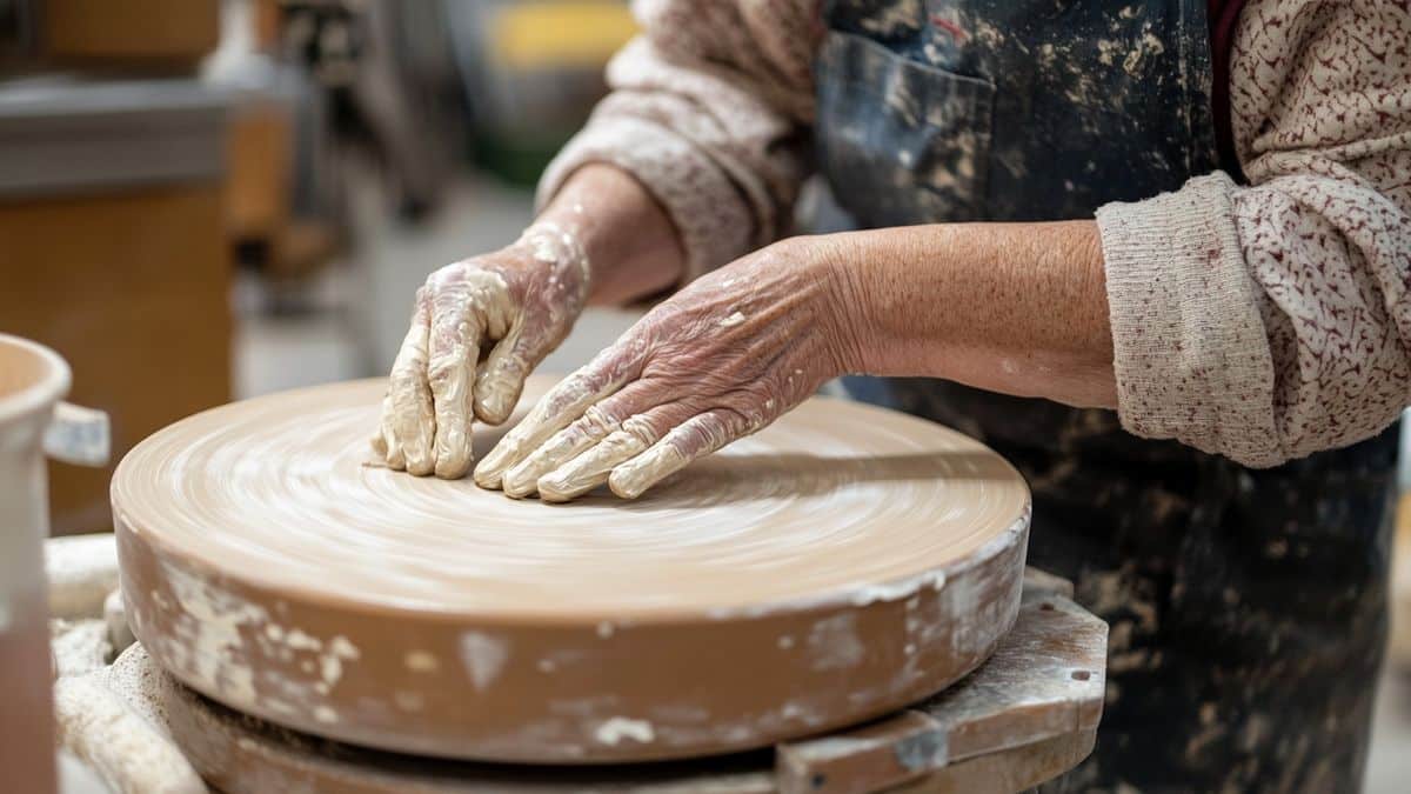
Give me the depth of the ribbed cuff seen at (1188, 324). Use centimeters. No need to be exact.
101 centimetres.
Give me the depth of the wet clay disc seen at (572, 584). Use centimeters. No need to be exact.
91 centimetres.
Give me the depth of pixel (844, 258). Use centimeters. No need to be exact.
109 centimetres.
Give me the depth of pixel (1167, 518). Use centimeters. No need to be exact.
124 centimetres.
Give me the depth of pixel (338, 639). Use centimeters. No need to be exact.
88 centimetres.
Give me the depth of pixel (1248, 325). Use centimeters. No need to be exact.
100 centimetres.
How far from the ribbed cuff seen at (1188, 324) is pixel (844, 258), in centimeters? No need to be exact.
18 centimetres.
Not the pixel distance, the real one: how far is pixel (1248, 325) from the wet clay disc seen at (572, 584), in centimeters? No need to be exact.
34 centimetres.
